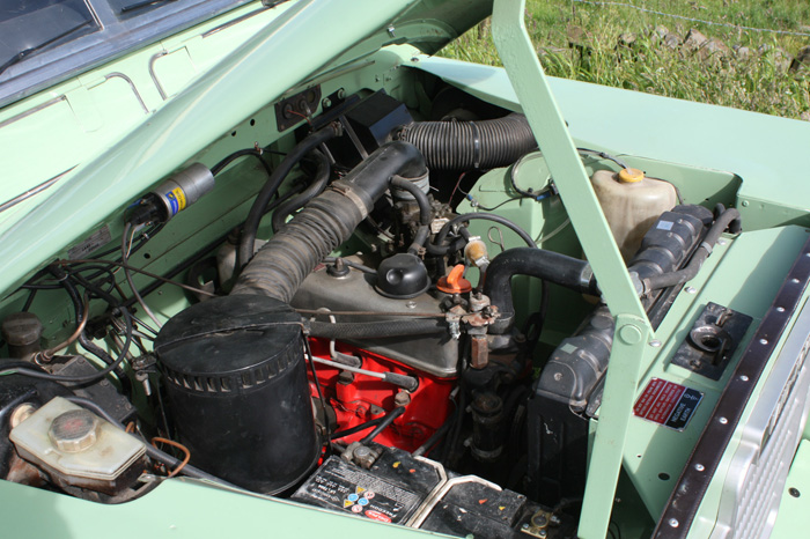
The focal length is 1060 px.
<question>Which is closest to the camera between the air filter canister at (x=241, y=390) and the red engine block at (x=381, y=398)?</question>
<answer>the air filter canister</answer>
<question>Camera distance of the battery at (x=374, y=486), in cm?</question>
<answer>approximately 129.1 centimetres</answer>
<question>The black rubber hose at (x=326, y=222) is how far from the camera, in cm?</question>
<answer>approximately 153.5 centimetres</answer>
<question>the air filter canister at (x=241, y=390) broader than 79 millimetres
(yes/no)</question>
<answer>yes</answer>
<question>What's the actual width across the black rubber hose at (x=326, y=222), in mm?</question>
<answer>approximately 74 millimetres</answer>
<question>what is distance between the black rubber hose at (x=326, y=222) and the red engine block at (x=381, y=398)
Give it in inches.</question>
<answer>approximately 11.5 inches</answer>
